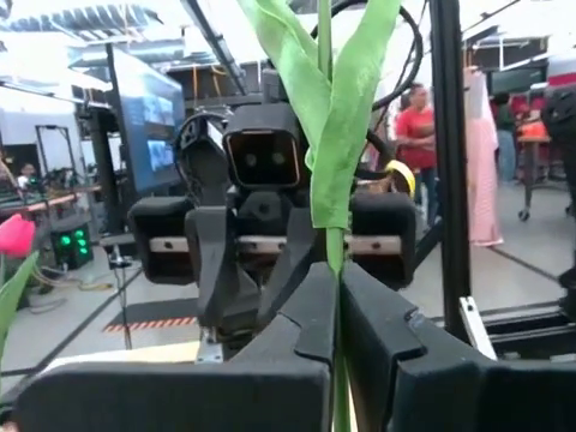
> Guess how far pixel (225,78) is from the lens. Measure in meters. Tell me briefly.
Looking through the camera, pixel (225,78) is about 4.922 meters away.
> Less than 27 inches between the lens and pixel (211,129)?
Yes
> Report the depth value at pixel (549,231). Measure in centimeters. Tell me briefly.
From where the picture was taken, pixel (549,231) is about 397.1 centimeters away.
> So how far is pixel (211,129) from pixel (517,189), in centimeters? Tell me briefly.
The 3D distance between pixel (211,129) and pixel (517,189) comes to 589.1 centimeters.
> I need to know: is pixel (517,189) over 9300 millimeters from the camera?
No
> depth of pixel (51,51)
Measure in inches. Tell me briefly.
Pixel (51,51) appears at a camera distance of 190.3 inches.
